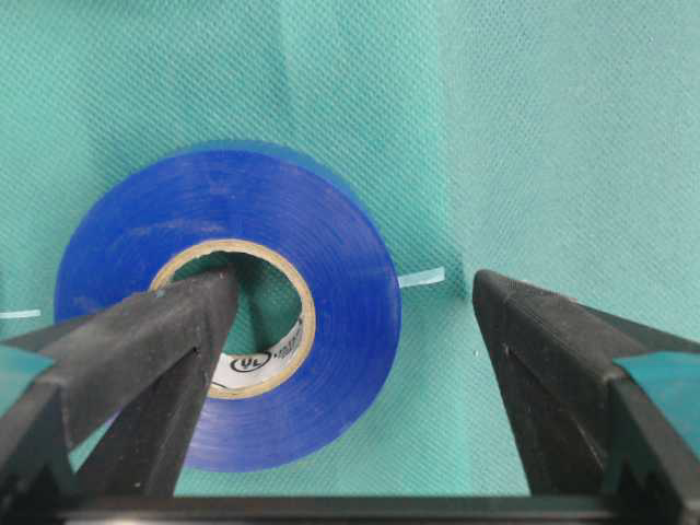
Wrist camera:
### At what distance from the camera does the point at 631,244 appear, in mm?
181mm

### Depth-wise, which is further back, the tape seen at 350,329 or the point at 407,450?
the point at 407,450

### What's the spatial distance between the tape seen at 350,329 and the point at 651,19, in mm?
104mm

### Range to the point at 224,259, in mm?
165mm

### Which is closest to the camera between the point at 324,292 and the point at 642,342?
the point at 642,342

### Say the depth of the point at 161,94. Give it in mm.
161mm

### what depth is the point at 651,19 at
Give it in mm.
166mm

